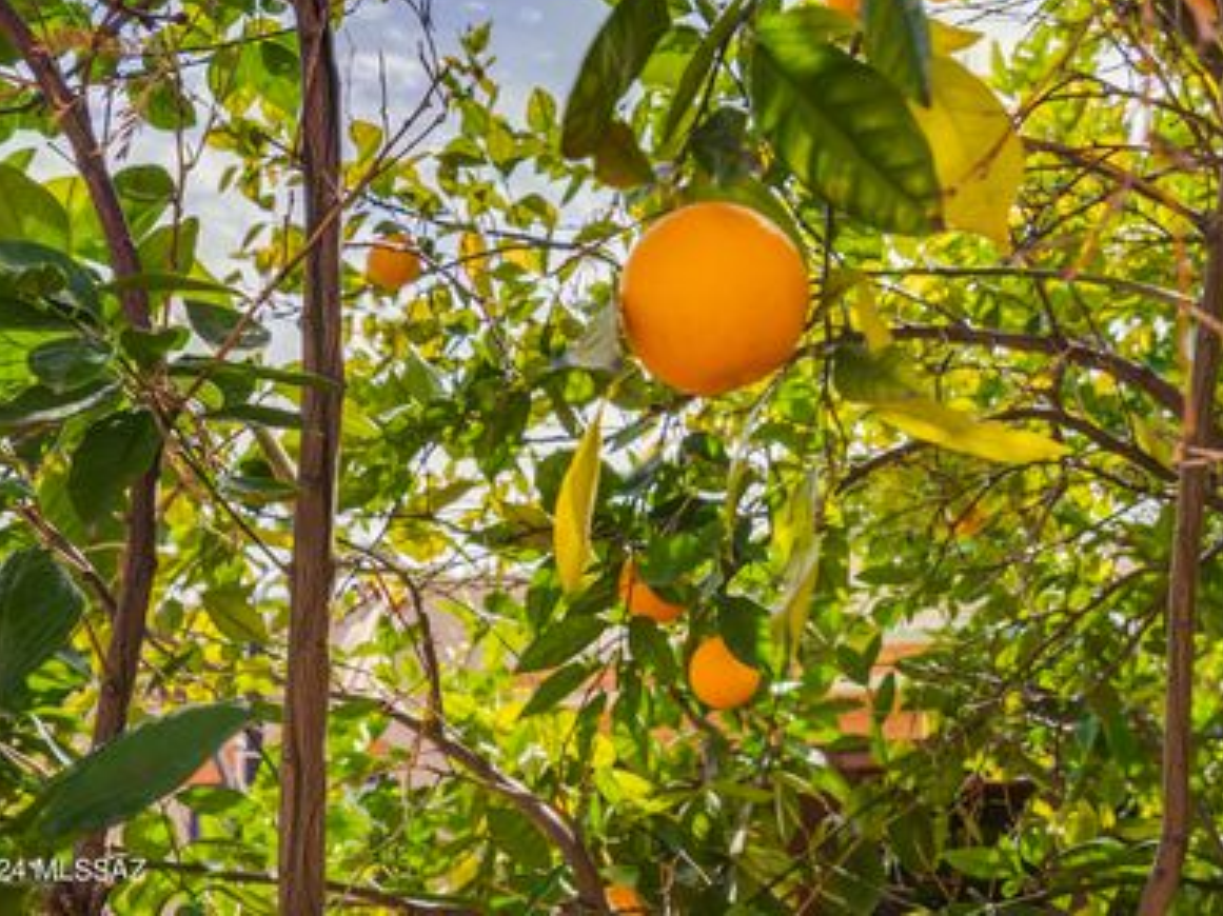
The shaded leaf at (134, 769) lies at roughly 92.3 cm from the camera.
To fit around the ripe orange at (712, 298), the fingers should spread 7.5 cm.
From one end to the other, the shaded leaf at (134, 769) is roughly 9.8 cm.
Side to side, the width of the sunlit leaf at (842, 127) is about 4.7 cm.
